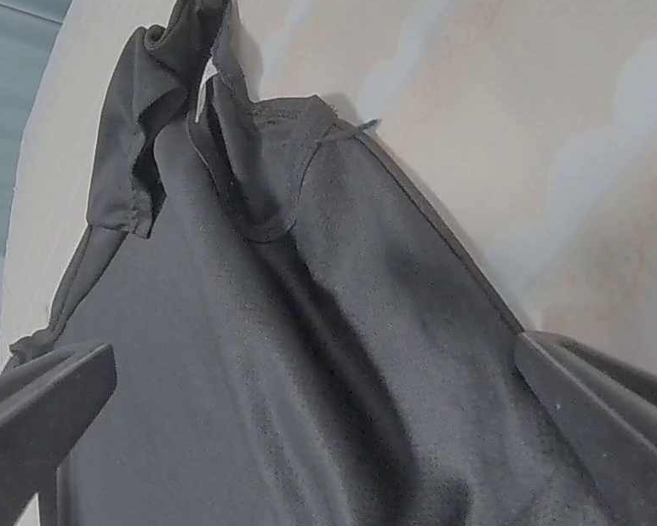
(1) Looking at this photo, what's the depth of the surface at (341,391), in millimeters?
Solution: 143 mm
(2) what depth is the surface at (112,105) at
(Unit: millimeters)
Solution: 245 mm
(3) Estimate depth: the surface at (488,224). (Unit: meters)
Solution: 0.119 m
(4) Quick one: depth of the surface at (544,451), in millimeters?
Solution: 100 mm
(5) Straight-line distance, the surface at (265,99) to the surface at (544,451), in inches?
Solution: 7.0 in
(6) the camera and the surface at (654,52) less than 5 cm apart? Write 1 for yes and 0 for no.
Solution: 0
